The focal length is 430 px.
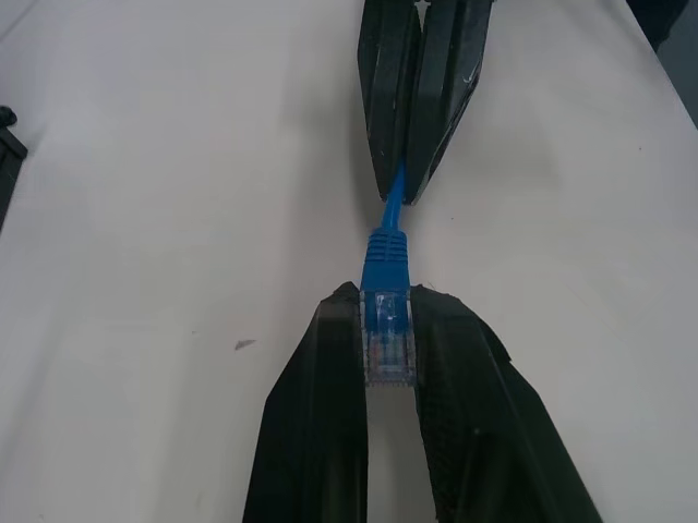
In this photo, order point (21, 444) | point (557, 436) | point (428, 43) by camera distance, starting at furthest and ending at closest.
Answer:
point (21, 444), point (428, 43), point (557, 436)

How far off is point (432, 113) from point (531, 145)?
84 mm

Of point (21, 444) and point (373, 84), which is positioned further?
point (21, 444)

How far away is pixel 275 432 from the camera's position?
0.063 meters

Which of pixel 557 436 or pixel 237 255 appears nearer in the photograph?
pixel 557 436

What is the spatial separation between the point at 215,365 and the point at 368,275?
0.065 metres

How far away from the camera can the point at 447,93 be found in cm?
10.4

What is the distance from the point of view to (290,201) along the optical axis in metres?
0.169

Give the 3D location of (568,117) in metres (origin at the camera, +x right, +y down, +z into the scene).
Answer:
(0.091, -0.061, 0.178)

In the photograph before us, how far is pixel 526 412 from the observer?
0.063 metres

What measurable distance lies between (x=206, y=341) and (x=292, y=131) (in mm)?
101

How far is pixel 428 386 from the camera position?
0.247 feet

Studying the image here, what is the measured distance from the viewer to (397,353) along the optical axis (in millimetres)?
88

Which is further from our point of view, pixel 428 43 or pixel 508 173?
pixel 508 173

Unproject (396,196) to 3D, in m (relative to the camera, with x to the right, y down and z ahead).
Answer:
(0.013, -0.018, 0.116)

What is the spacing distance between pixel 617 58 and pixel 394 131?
0.153m

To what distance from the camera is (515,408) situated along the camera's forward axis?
0.205 feet

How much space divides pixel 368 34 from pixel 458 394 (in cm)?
9.6

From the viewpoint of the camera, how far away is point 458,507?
0.064 meters

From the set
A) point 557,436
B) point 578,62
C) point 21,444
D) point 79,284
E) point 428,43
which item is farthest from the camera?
point 578,62

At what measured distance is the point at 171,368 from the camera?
136 millimetres

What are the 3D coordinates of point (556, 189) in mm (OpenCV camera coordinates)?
(76, -28, 158)

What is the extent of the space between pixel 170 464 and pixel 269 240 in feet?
0.260
